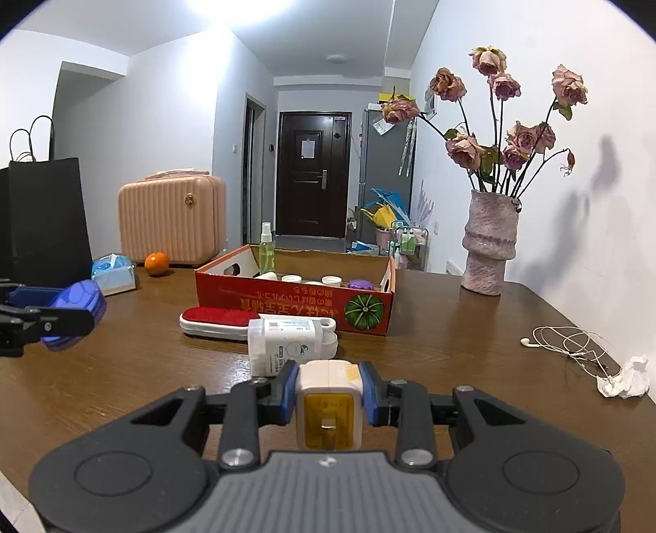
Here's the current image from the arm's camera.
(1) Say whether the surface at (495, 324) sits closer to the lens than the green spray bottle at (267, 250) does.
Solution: yes
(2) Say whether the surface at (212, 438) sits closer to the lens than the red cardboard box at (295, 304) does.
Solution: yes
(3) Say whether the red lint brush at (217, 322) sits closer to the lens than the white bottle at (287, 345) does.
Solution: no
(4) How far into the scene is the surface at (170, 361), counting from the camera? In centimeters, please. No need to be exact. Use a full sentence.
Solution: Looking through the camera, the surface at (170, 361) is about 36 centimeters away.
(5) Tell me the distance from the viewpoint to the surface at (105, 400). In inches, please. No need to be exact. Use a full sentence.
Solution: The surface at (105, 400) is at a depth of 10 inches.
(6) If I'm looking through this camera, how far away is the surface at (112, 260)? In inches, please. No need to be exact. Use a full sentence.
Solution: From the viewpoint of this photo, the surface at (112, 260) is 22 inches away.
